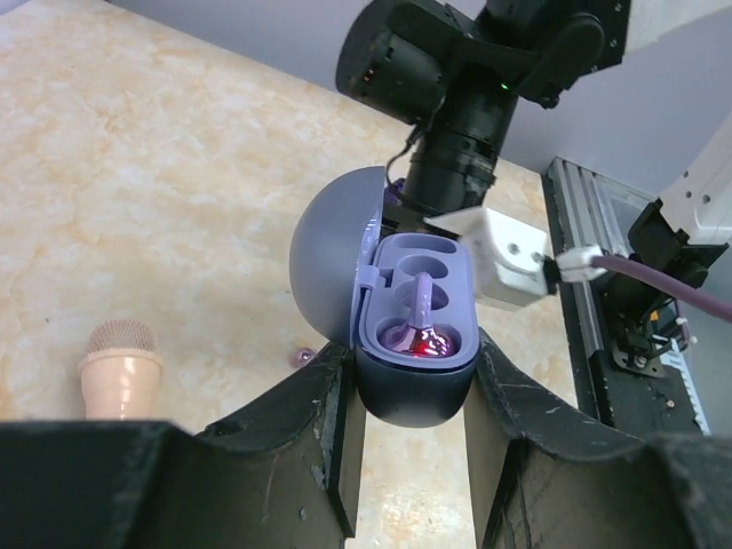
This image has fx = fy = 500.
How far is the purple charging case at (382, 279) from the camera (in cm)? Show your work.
True span ≈ 6.3 cm
Edge pixels: (320, 191), (465, 398)
Span in the image = √((465 - 320)² + (398 - 191)²) = 253 px
Depth = focal length · true span / span in the image = 500 · 6.3 / 253 = 12.5 cm
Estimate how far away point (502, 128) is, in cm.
33.4
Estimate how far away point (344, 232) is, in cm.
11.9
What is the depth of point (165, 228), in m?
0.45
